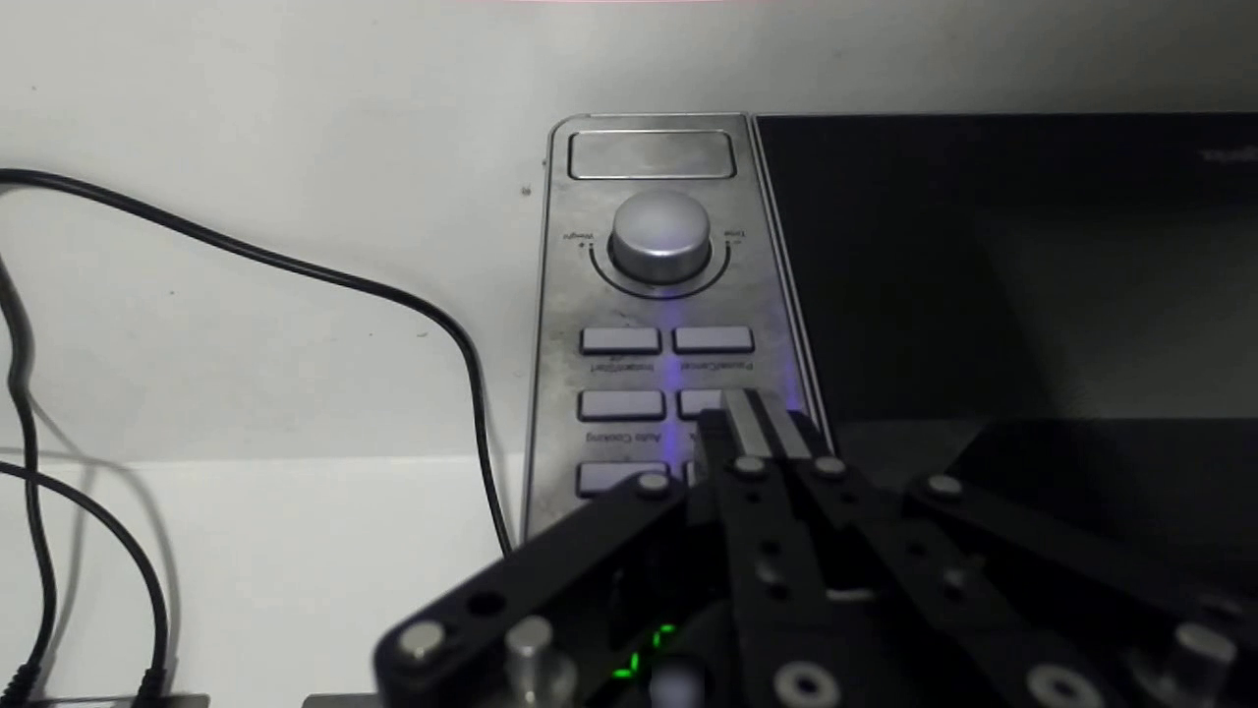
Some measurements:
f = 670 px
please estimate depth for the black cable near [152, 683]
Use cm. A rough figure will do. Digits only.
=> 42
